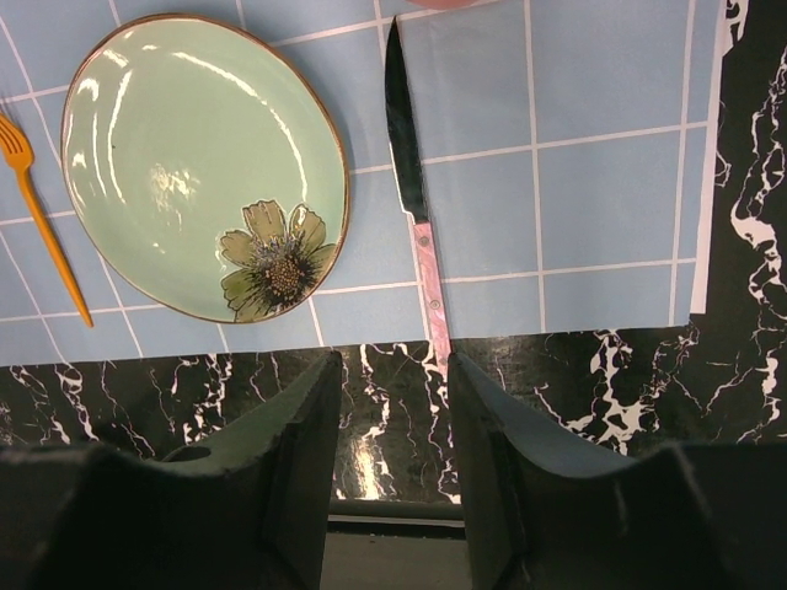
Relative to the fingertips, the closer of the pale green flower-printed plate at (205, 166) and the slim orange utensil is the pale green flower-printed plate.
